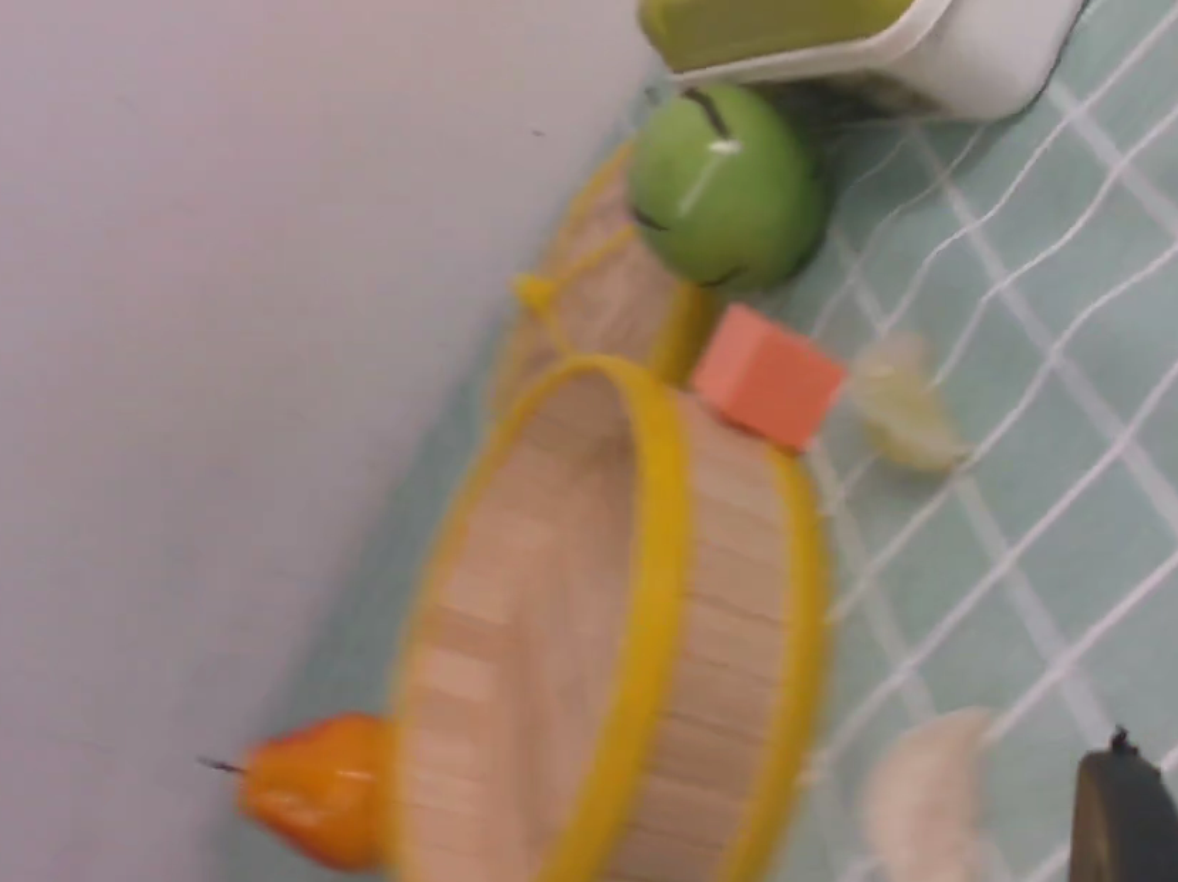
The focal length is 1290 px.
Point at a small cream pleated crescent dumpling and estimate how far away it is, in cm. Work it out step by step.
Location: (921, 797)
Edge pixels: (865, 827), (977, 830)
Size in the image = sqrt((977 - 865)**2 + (830 - 827)**2) = 112 px
True size ~ 2.9 cm
Distance = focal length * true size / size in the image = 1290 * 2.9 / 112 = 33.4 cm
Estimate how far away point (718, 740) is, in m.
0.388
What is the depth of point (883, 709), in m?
0.376
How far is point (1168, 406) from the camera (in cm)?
31.8
